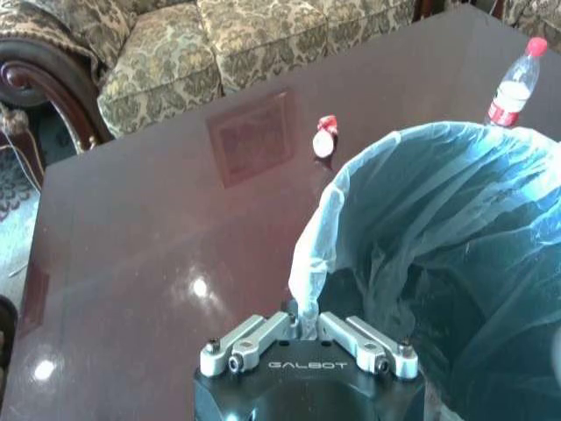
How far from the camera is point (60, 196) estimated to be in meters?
0.821

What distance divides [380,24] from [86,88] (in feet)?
4.630

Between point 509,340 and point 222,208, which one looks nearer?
point 509,340

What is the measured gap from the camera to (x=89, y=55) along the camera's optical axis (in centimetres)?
121.9

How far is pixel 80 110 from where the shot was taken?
1.230 metres

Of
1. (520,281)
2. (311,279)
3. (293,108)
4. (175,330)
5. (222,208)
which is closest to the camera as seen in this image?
(311,279)

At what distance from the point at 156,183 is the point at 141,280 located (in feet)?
0.810

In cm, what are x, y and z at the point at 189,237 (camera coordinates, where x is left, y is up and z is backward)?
(22.9, -4.3, -69.6)

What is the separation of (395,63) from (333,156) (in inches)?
17.75

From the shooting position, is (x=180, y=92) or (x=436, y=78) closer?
(x=436, y=78)

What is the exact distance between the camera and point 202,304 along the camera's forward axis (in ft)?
1.962

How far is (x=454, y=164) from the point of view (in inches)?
9.88

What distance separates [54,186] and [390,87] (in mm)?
1076

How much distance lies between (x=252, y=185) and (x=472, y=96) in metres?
0.723

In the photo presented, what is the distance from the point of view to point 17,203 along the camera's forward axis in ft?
5.083

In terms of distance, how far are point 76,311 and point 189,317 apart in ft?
0.850

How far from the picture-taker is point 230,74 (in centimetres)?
133.6

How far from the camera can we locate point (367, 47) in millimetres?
1096

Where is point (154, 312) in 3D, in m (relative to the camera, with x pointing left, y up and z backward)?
(0.271, -0.155, -0.598)

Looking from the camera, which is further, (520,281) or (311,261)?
(520,281)

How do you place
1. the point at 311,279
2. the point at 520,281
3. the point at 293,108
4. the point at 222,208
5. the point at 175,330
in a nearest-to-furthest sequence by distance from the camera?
1. the point at 311,279
2. the point at 520,281
3. the point at 175,330
4. the point at 222,208
5. the point at 293,108

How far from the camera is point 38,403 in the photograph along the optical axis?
1.711 feet

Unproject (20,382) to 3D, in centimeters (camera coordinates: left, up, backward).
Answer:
(50.9, -24.5, -55.2)
